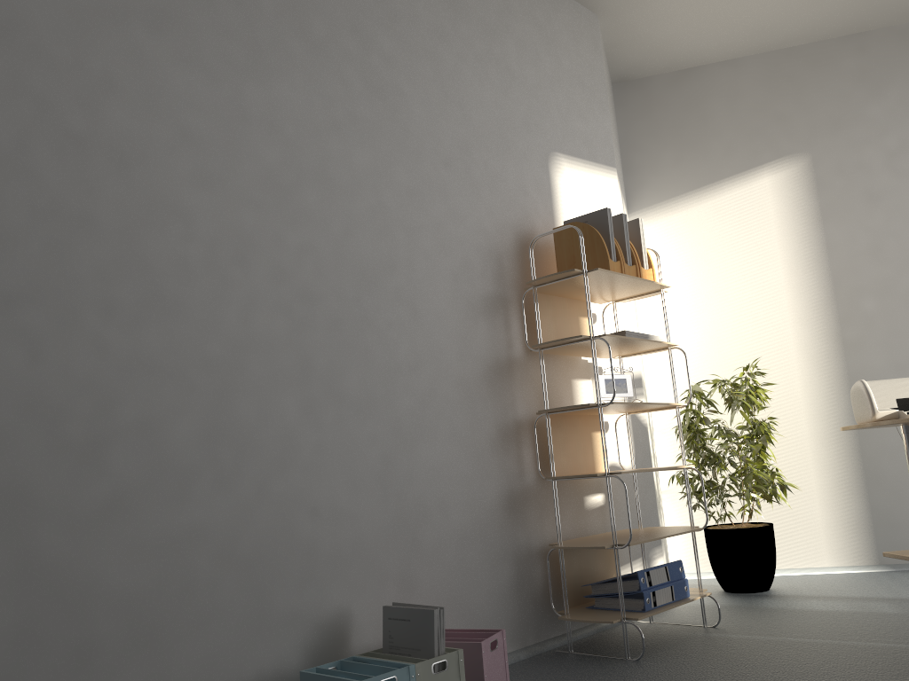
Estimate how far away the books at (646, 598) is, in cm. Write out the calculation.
Opposite edges: (592, 608), (688, 589)
Physical size ≈ 37.3 cm
Size in pixels = √((688 − 592)² + (608 − 589)²) = 98 px
Focal length ≈ 790 px
Depth = focal length × physical size / size in pixels = 790 × 37.3 / 98 = 300.7 cm
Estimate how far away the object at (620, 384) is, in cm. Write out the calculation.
Opposite edges: (598, 385), (642, 385)
Physical size ≈ 17.4 cm
Size in pixels = 642 − 598 = 44 px
Depth = focal length × physical size / size in pixels = 790 × 17.4 / 44 = 312.4 cm
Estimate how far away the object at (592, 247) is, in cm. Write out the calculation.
Opposite edges: (556, 261), (620, 261)
Physical size ≈ 26.0 cm
Size in pixels = 620 − 556 = 64 px
Depth = focal length × physical size / size in pixels = 790 × 26.0 / 64 = 320.9 cm
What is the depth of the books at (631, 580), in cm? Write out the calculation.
Opposite edges: (592, 594), (683, 570)
Physical size ≈ 36.3 cm
Size in pixels = √((683 − 592)² + (594 − 570)²) = 94 px
Depth = focal length × physical size / size in pixels = 790 × 36.3 / 94 = 305.1 cm
